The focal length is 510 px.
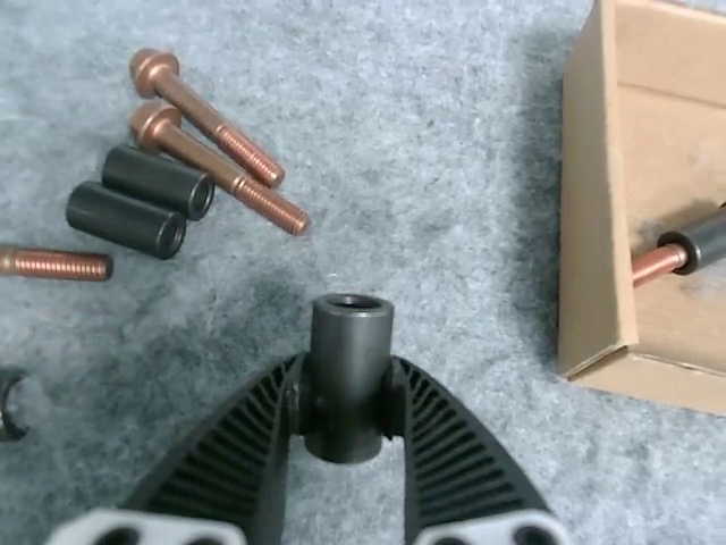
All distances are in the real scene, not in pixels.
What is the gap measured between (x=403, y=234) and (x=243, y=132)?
0.246 ft

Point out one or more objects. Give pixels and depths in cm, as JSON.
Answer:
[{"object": "black sleeve", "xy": [349, 362], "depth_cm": 11.8}, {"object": "box wall", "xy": [583, 228], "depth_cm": 17.5}]

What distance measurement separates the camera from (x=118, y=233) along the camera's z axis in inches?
6.45

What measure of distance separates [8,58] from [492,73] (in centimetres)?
20.1

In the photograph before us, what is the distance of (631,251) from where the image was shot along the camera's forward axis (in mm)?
198

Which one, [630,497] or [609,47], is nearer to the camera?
[630,497]

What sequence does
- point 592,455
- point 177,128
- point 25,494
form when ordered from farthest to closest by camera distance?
point 177,128 > point 592,455 > point 25,494

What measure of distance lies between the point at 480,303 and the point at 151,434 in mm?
113

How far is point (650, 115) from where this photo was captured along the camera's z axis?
0.23 meters

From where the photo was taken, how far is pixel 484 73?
0.23 m

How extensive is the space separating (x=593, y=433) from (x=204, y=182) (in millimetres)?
153

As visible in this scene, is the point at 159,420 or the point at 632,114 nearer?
the point at 159,420

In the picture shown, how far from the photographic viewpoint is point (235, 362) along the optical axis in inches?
6.34

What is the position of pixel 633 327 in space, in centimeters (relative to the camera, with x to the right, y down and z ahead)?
(7.0, 1.5, 14.0)

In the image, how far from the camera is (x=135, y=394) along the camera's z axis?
0.503 ft

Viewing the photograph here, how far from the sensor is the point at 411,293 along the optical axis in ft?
0.59

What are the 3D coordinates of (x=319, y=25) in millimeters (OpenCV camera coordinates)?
(-26, -111, 232)

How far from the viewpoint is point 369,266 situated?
0.595 ft
